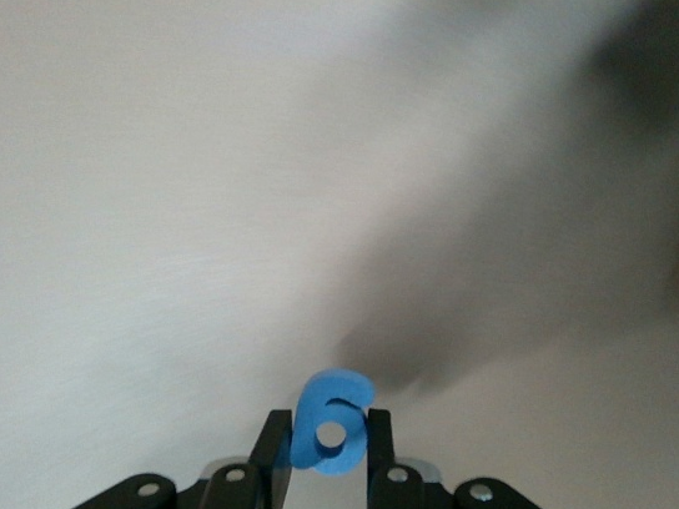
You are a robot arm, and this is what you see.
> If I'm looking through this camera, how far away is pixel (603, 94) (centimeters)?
16.0 centimeters
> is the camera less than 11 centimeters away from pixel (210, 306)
No
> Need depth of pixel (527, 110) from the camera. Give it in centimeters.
16.3 centimeters
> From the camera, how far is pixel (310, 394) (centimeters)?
14.6 centimeters
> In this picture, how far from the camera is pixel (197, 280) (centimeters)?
18.4 centimeters
